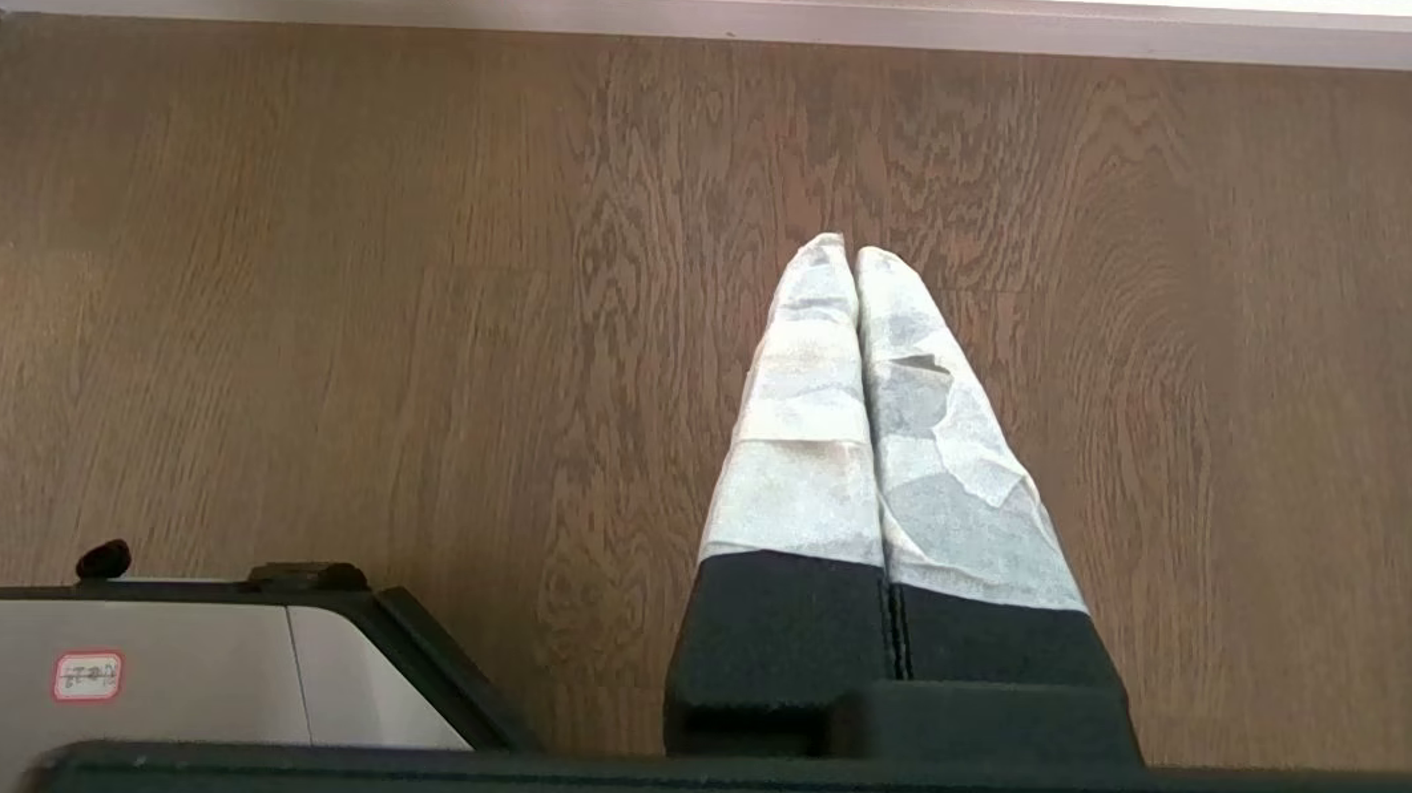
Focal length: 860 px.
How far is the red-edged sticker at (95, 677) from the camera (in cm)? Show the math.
True span ≈ 3.3 cm
Endpoints: (52, 677), (121, 677)
Span in pixels = 121 − 52 = 69 px
Depth = focal length × true span ÷ span in pixels = 860 × 3.3 ÷ 69 = 41.1 cm
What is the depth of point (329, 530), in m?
0.68
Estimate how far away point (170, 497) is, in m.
0.68
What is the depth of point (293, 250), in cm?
72.6
